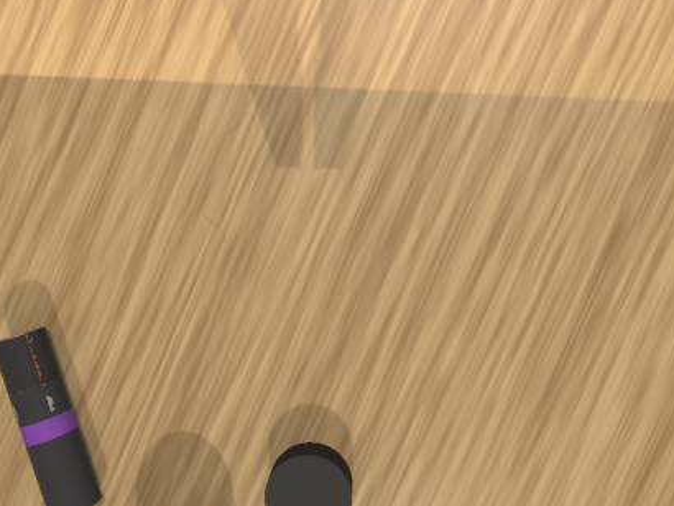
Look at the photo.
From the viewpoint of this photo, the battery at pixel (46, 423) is 7.7 in away.
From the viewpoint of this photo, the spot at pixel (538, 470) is 8.1 in away.
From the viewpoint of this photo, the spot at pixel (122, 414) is 8.2 in away.
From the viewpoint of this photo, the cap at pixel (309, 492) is 7.7 in away.
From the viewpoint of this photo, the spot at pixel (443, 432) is 8.1 in away.
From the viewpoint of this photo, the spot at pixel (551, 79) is 7.8 in away.
